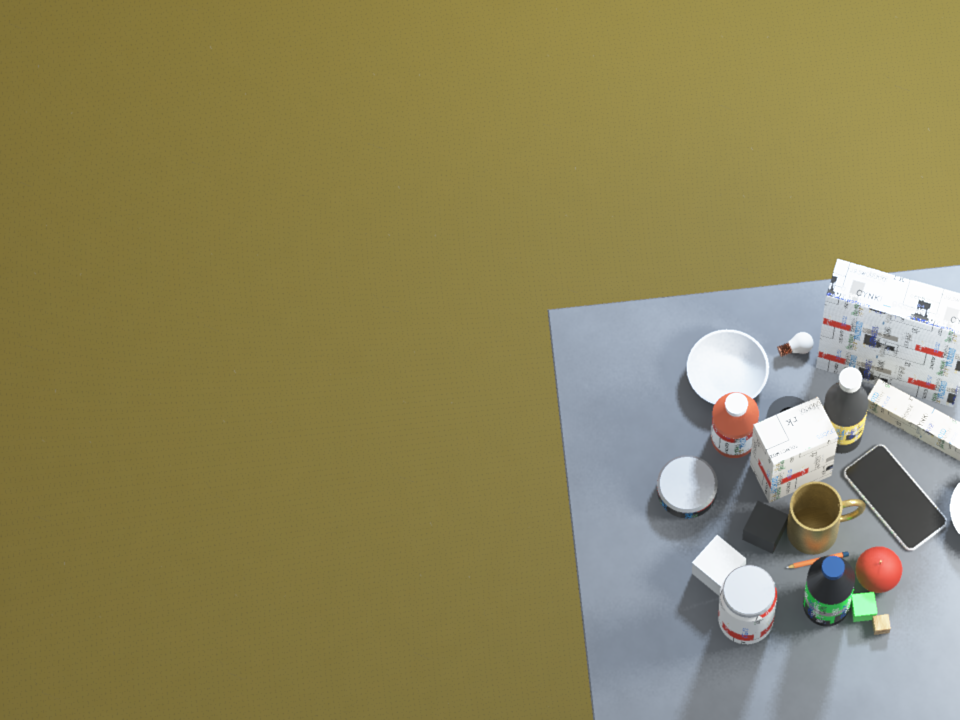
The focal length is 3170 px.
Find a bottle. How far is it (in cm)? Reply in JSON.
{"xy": [734, 424], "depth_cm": 439.0}
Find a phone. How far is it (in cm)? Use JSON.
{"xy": [895, 497], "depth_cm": 445.2}
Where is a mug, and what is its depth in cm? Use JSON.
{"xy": [818, 517], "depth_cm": 445.2}
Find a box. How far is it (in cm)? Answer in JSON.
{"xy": [793, 449], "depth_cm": 431.4}
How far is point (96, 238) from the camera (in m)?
5.535
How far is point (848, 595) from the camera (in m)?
4.289
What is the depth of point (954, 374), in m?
4.384
